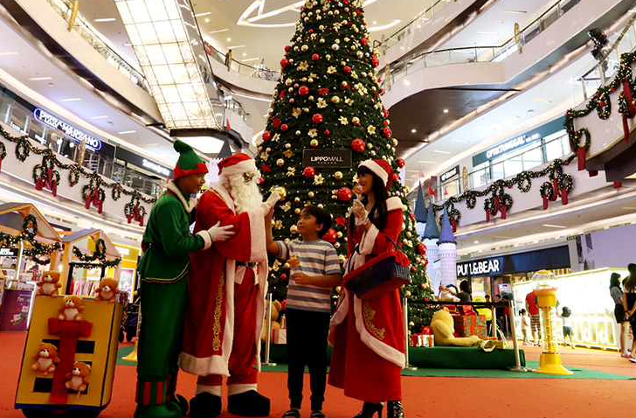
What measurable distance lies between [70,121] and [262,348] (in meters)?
15.4

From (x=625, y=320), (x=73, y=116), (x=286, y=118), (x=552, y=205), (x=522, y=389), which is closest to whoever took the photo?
(x=522, y=389)

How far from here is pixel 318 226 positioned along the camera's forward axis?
9.83ft

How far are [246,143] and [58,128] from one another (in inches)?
263

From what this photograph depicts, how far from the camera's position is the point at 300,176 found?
5772 millimetres

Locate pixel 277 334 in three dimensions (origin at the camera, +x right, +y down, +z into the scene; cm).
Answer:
(-49, 142, 591)

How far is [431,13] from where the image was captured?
66.0ft

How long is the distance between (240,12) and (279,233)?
18.4 m

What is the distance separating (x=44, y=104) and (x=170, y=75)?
17.1ft

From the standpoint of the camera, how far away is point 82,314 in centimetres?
249

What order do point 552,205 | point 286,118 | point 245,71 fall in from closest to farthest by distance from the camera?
point 286,118 < point 552,205 < point 245,71

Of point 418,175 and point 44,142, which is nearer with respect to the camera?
point 44,142

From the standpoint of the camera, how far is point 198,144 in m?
17.5

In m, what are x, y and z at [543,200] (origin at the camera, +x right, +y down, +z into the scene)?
(6.11, -0.29, 14.19)

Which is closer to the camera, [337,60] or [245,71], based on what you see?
[337,60]

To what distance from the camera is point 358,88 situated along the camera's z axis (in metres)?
6.15

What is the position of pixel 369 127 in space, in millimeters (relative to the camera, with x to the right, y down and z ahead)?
(624, -1018, 6137)

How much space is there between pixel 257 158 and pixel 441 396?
3598 millimetres

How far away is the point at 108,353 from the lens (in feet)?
8.09

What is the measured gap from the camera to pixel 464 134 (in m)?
20.1

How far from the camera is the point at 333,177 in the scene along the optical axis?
575cm

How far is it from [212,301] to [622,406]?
3030mm
